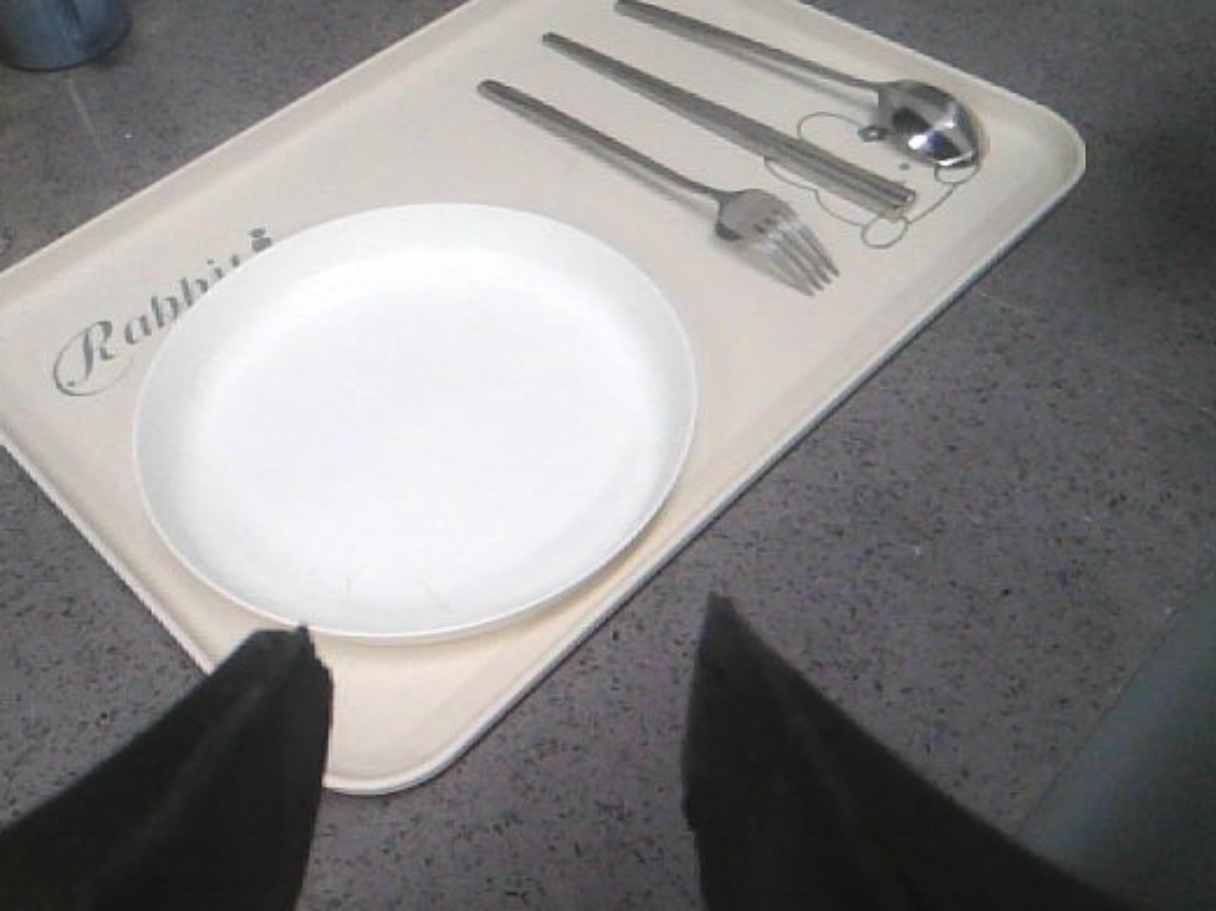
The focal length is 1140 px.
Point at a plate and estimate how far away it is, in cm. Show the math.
Pixel: (420, 418)
Opposite edges: (136, 421), (693, 421)
Span in the image = 693 − 136 = 557 px
Physical span ≈ 18.1 cm
Depth = focal length × physical span / span in the image = 1140 × 18.1 / 557 = 37.0 cm
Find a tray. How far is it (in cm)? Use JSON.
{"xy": [47, 348], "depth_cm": 42.6}
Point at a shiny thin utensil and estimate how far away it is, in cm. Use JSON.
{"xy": [839, 175], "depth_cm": 45.4}
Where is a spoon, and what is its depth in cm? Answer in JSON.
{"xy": [921, 117], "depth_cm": 45.9}
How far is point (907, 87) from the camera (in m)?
0.468
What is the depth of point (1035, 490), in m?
0.359
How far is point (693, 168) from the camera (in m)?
0.465
